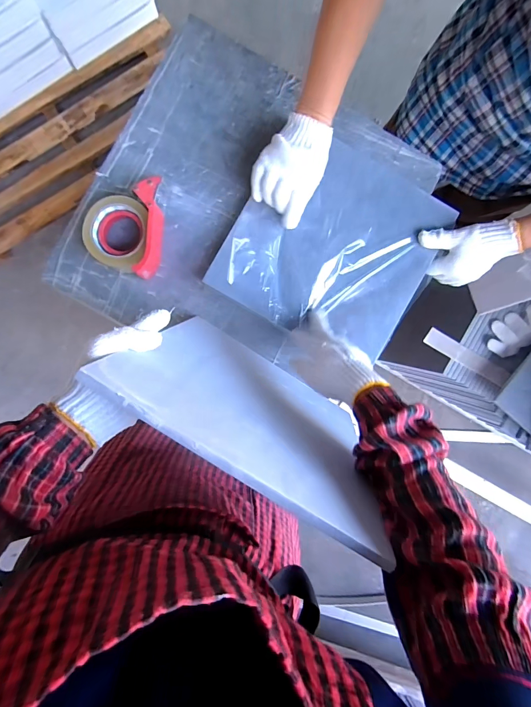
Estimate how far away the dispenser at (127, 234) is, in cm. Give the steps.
Opposite edges: (147, 177), (147, 279)
Physical size ~ 15.8 cm
Size in the image = 279 - 177 = 102 px
Focal length ~ 340 px
Depth = focal length * physical size / size in the image = 340 * 15.8 / 102 = 52.7 cm
